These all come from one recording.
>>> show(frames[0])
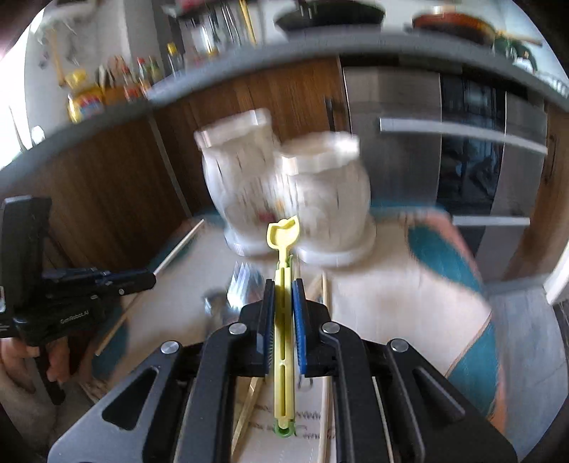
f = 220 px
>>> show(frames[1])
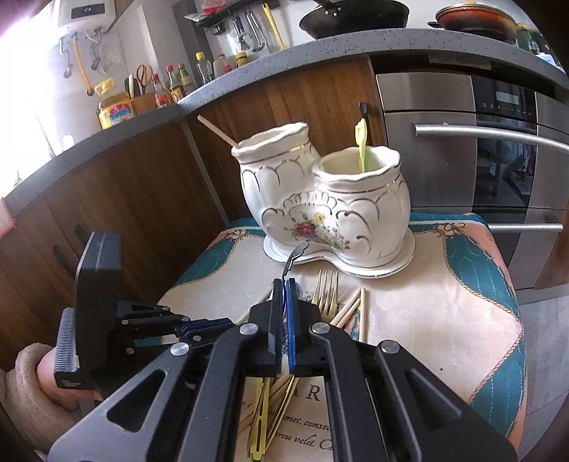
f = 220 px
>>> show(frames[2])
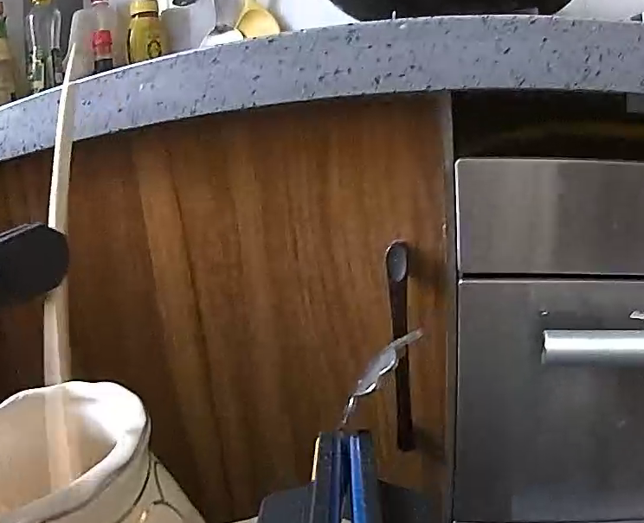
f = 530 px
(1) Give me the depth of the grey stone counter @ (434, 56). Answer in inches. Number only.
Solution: 10.9
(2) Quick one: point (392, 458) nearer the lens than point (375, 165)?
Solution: No
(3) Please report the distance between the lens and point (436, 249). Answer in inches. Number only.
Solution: 13.2
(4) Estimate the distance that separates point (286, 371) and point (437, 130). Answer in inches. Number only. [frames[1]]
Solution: 16.2
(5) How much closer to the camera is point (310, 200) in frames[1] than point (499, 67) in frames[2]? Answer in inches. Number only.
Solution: 2.9
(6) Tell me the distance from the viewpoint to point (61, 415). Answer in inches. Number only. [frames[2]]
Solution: 6.8
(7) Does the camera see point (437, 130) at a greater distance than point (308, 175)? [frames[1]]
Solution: Yes
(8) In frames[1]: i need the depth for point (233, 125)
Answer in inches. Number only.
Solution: 18.4
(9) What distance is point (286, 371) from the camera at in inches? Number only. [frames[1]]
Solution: 6.2
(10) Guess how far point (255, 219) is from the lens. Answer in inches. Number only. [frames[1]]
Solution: 9.3
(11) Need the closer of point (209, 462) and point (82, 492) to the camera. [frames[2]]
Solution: point (82, 492)
